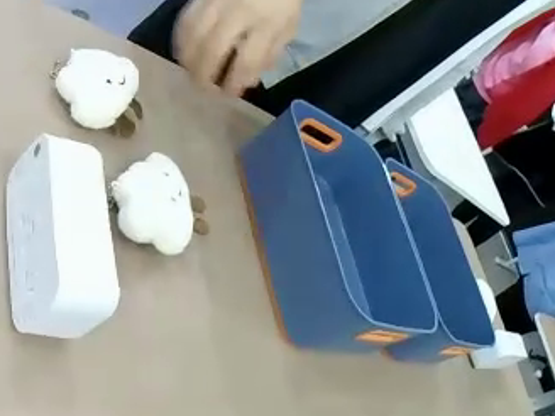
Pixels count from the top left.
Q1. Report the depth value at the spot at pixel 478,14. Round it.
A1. 76cm.

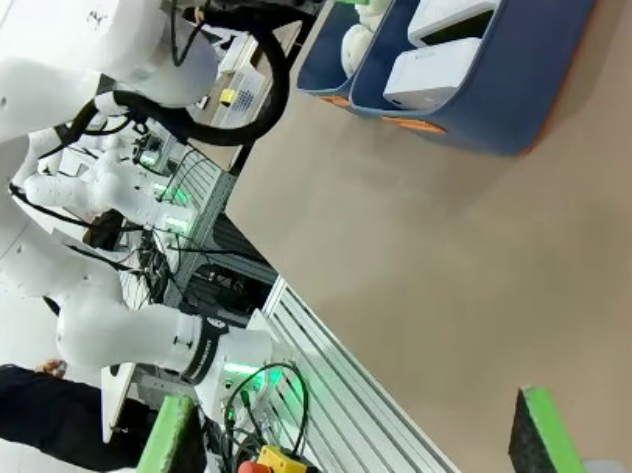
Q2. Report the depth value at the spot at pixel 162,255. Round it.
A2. 249cm.

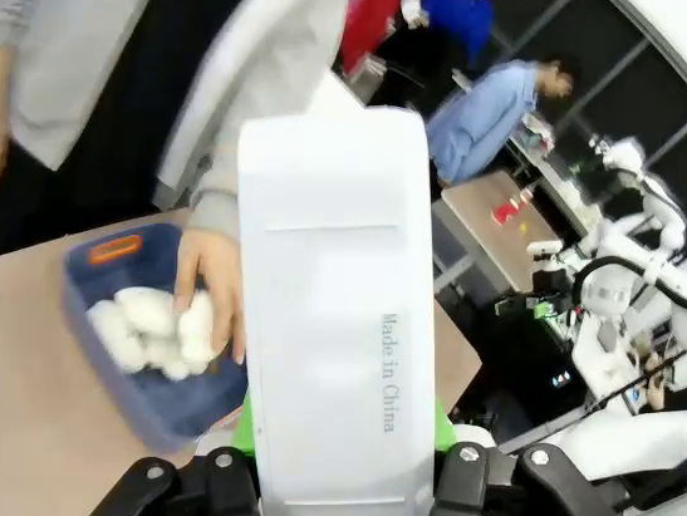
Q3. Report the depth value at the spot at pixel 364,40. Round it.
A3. 220cm.

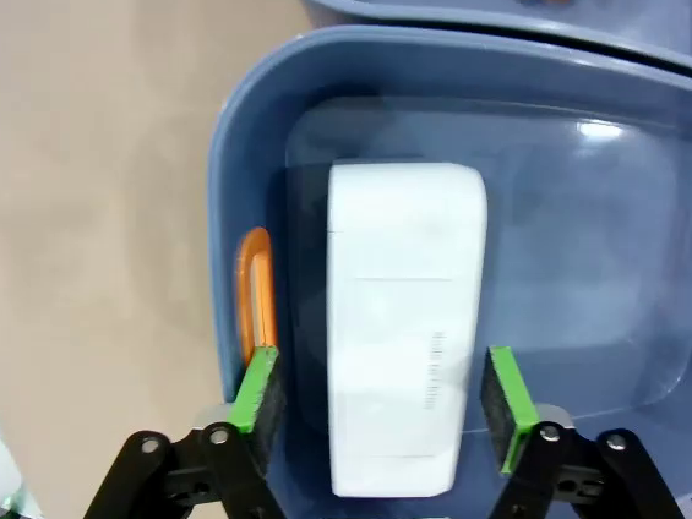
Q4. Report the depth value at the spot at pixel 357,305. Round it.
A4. 13cm.

